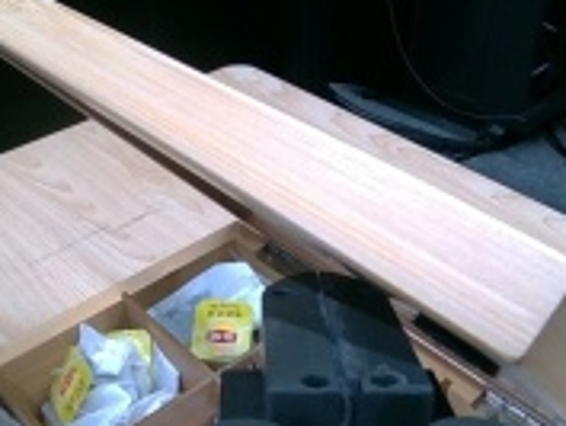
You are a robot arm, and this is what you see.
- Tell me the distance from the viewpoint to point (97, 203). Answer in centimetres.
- About 52.1cm.
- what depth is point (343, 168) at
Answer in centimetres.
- About 8.2cm.
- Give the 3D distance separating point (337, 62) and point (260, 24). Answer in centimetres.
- About 31.5cm.
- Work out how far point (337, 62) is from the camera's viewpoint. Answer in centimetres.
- About 179.0cm.
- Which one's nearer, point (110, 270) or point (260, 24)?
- Point (110, 270).
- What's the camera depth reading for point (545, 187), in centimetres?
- About 165.7cm.
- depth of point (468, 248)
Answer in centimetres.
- About 7.2cm.
